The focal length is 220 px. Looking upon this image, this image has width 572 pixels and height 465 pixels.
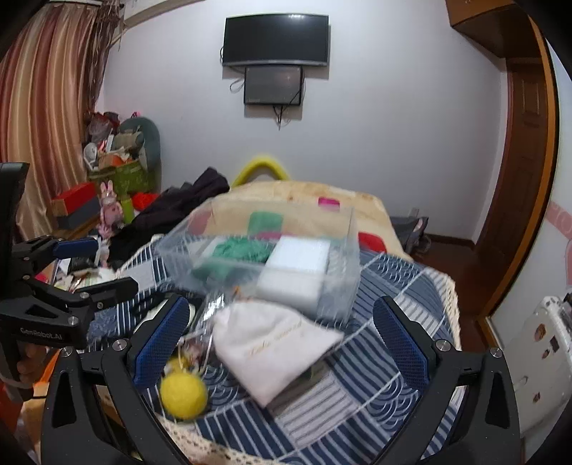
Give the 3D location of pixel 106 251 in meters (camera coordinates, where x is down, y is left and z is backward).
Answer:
(0.057, 0.702, -0.693)

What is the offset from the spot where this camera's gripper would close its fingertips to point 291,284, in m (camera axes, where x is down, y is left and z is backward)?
(0.011, -0.011, -0.094)

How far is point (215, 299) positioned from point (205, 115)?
1.594 meters

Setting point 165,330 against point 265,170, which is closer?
point 165,330

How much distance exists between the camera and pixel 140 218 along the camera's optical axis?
0.734 meters

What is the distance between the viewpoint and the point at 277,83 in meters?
1.187

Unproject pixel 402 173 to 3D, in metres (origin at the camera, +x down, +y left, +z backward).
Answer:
(-0.491, -0.929, -1.448)

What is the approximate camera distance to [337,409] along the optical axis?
158 millimetres

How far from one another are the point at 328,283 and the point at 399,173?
62.92 inches

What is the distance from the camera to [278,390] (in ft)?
0.469

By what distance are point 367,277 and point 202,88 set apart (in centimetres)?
167.3

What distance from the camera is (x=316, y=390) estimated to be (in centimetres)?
17.6

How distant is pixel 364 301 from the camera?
0.852 ft

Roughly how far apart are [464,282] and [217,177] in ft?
6.074

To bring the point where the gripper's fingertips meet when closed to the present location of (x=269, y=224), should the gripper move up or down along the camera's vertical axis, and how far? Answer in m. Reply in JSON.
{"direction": "up", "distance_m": 0.059}

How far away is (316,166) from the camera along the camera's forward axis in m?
1.522

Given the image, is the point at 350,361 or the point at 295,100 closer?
the point at 350,361

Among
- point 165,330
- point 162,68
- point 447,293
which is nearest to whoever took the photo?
point 165,330

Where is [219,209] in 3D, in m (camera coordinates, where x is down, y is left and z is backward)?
(-0.050, 0.107, -0.382)

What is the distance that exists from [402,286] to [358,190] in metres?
1.435

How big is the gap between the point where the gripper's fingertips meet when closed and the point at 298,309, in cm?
12.9

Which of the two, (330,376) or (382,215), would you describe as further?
(382,215)

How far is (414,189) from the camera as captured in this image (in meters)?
1.494

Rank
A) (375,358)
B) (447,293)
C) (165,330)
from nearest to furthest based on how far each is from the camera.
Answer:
(165,330)
(375,358)
(447,293)

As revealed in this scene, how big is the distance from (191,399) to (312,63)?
5.273 feet

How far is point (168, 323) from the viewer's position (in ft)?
0.274

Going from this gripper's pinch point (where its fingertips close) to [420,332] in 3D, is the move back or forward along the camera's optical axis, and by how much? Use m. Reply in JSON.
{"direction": "back", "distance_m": 0.058}
